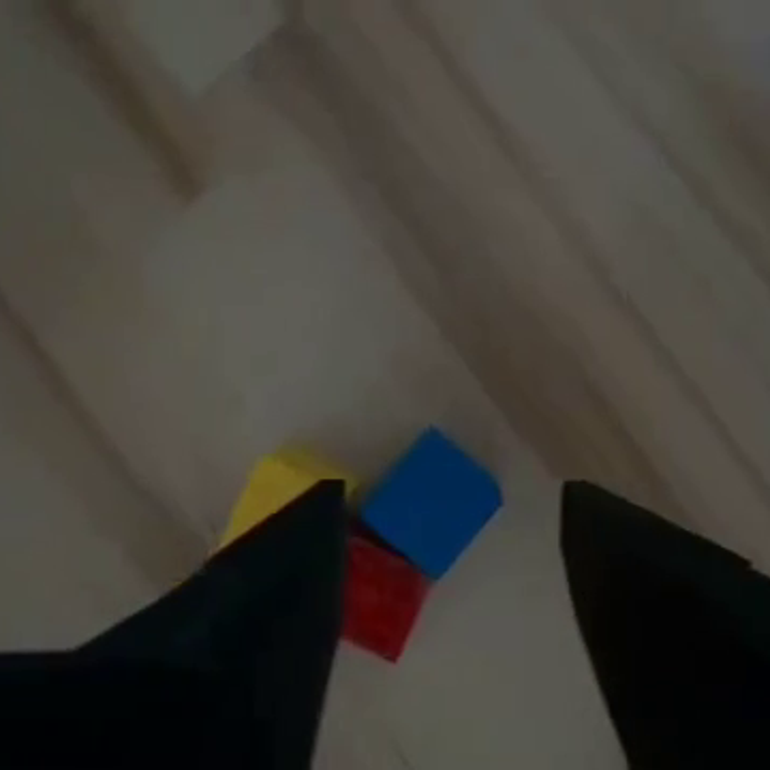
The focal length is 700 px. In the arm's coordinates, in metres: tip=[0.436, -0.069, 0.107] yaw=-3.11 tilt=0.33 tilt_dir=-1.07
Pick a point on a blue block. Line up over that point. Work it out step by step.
Blue block: pixel (433, 503)
Where the gripper would land: (483, 424)
Error right in the picture ≈ -0.013 m
Error up in the picture ≈ -0.019 m
Picture right, in the arm's axes = (cos(yaw), sin(yaw)) = (cos(-3.11), sin(-3.11)) = (-1.000, -0.032)
Picture up, in the arm's axes = (-sin(yaw), cos(yaw)) = (0.032, -1.000)
Move = error right * picture right + error up * picture up = -0.013 * (-1.000, -0.032) + (-0.019) * (0.032, -1.000) = (0.012, 0.019) m
New position = tip + move = (0.436, -0.069) + (0.012, 0.019) = (0.448, -0.050) m
Length of the move = sqrt(0.012^2 + 0.019^2) = 0.022 m
Lined up before the move (within 0.02 m)? 0.022 >= 0.02, so no
